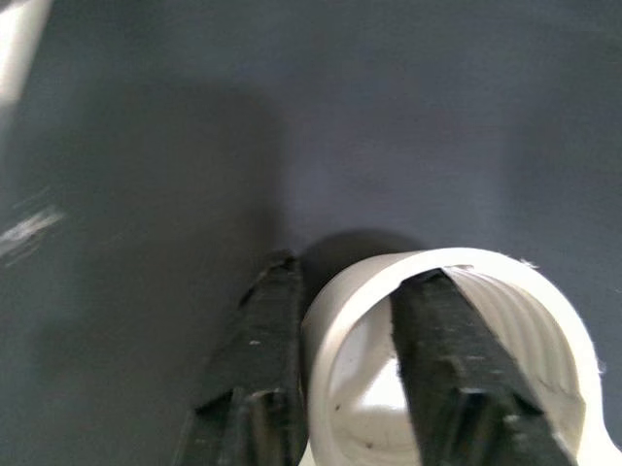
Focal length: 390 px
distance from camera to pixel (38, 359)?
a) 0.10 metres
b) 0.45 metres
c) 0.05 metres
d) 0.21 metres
a)
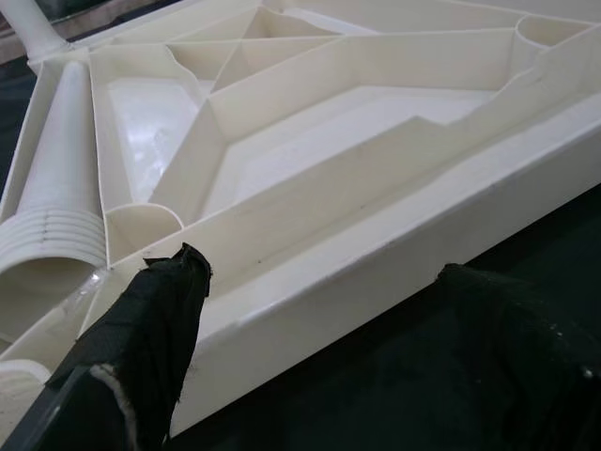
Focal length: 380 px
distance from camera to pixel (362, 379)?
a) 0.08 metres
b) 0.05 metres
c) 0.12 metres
c)
